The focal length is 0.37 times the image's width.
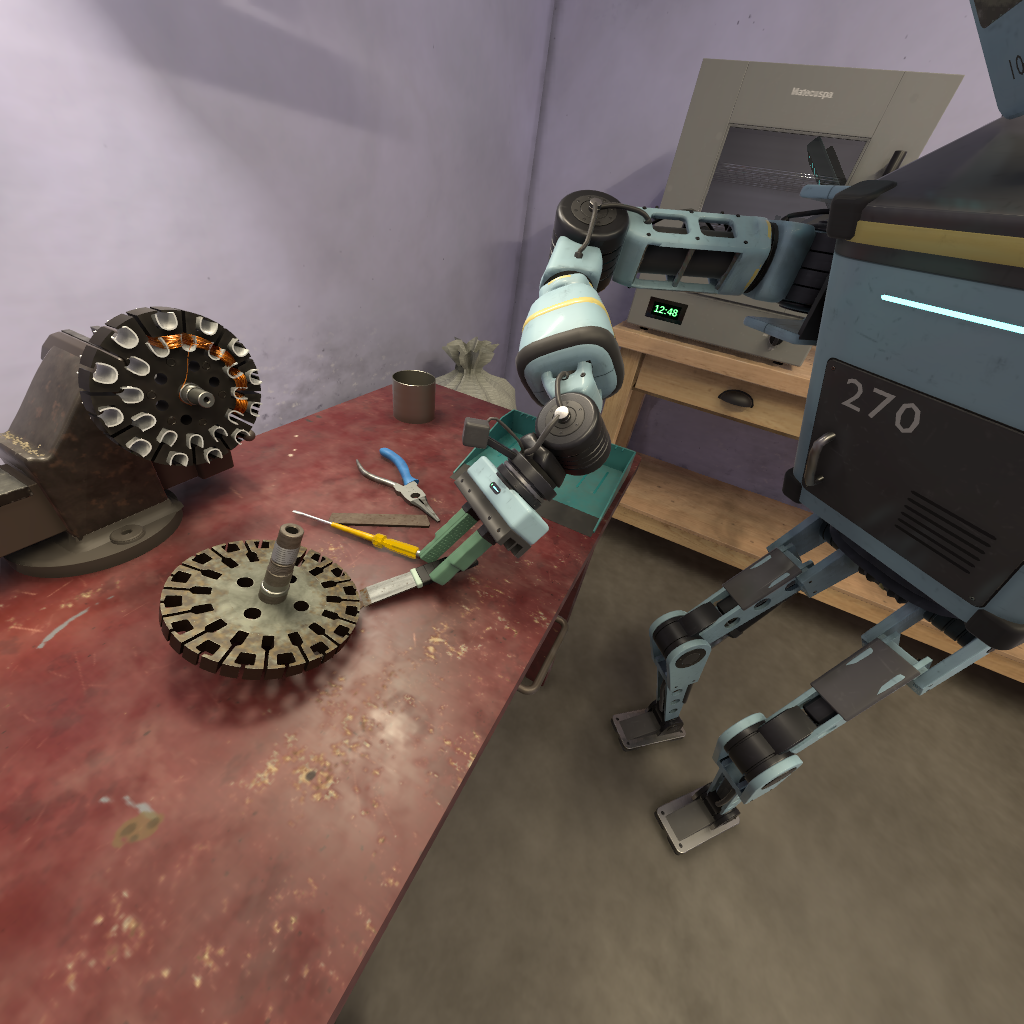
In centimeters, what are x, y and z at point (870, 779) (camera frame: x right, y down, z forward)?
(99.6, 74.3, 114.4)

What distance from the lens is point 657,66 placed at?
1.37m

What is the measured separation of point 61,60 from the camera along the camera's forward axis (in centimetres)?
56.3

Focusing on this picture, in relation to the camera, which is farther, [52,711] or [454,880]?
[454,880]

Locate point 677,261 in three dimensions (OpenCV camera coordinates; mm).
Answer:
(224, -340, 559)

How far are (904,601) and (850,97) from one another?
1031mm

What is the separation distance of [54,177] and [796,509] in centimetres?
228.0

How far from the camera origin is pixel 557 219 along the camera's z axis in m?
0.52

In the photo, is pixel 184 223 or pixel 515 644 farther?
pixel 184 223

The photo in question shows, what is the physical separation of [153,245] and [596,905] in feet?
4.98

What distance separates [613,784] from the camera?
1.04m

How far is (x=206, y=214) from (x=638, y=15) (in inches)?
60.92

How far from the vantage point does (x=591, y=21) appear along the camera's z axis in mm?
1392

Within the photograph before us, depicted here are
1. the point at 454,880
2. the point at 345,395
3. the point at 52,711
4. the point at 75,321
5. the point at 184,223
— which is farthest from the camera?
the point at 345,395

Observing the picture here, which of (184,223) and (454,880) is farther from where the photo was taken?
(454,880)

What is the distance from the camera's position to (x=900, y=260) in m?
0.40

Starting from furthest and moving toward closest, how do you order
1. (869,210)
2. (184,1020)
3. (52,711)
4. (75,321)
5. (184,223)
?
1. (184,223)
2. (75,321)
3. (869,210)
4. (52,711)
5. (184,1020)

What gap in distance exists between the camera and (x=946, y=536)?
48.8 cm

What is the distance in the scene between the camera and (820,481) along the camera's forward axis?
0.63 meters

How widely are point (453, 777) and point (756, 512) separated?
5.768 ft

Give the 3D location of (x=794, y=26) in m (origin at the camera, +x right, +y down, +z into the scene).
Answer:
(0.828, -1.422, 1.207)

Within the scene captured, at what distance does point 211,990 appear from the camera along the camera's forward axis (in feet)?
0.74

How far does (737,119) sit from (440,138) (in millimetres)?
790
